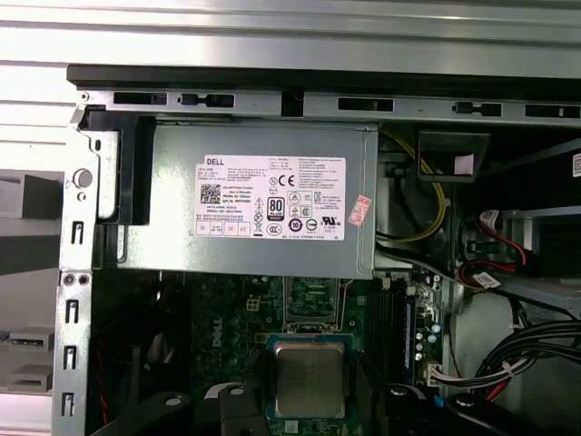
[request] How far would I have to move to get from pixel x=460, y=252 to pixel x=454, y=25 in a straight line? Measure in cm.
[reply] Roughly 21.9 cm.
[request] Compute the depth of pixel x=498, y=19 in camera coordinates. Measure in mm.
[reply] The depth is 344 mm.
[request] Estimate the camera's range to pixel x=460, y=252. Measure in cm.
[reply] It's 32.6 cm away.
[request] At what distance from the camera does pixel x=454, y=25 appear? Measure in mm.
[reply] About 345 mm from the camera.
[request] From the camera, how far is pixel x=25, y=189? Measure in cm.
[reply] Roughly 30.4 cm from the viewpoint.
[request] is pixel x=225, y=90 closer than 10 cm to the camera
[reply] No
